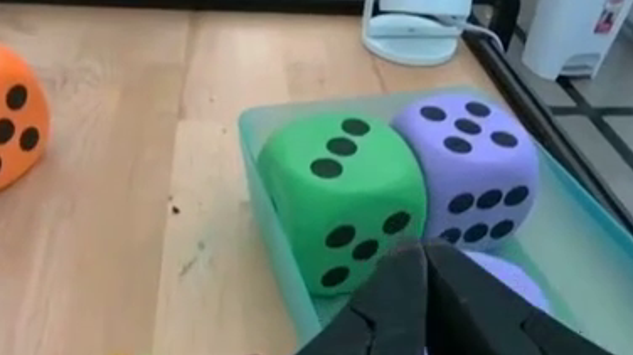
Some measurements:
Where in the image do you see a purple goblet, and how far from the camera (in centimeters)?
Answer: Not visible
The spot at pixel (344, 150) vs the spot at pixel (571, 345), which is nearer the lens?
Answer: spot at pixel (571, 345)
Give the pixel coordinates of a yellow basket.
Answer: Can't see any yellow basket
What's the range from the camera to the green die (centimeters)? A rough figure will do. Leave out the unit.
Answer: 28
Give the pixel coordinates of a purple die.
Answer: (473, 165)
